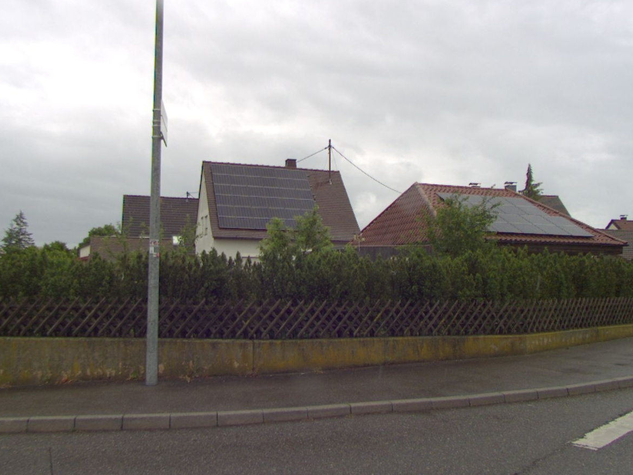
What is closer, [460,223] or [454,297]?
[454,297]

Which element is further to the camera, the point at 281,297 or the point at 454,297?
the point at 454,297

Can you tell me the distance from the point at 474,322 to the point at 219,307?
15.0 feet

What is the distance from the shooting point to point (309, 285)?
8.63m

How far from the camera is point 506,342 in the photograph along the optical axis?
9447 mm

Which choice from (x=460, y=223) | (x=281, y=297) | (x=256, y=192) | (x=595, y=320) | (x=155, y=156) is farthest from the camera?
(x=256, y=192)

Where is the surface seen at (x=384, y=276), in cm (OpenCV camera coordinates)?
(110, 62, 893)

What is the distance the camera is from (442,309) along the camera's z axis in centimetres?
907

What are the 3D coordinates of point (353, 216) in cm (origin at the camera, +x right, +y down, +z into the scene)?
(224, -124, 3393)

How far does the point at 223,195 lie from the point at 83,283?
24292 millimetres

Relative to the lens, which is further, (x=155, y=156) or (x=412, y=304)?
(x=412, y=304)

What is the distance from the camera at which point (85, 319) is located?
294 inches

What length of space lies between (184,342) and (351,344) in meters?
2.56

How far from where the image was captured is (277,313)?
319 inches

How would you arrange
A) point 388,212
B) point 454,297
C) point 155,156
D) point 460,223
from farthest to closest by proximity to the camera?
point 388,212 → point 460,223 → point 454,297 → point 155,156

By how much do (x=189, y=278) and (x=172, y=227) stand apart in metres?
43.9

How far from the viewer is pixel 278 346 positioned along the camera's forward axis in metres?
7.79

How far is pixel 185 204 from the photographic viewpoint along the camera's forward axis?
174 feet

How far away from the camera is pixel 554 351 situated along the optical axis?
990 cm

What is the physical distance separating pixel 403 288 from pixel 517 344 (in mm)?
2328

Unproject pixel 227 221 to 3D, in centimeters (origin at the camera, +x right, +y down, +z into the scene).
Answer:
(-510, -86, 3017)

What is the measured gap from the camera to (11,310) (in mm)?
7744

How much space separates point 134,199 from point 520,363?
48138 millimetres
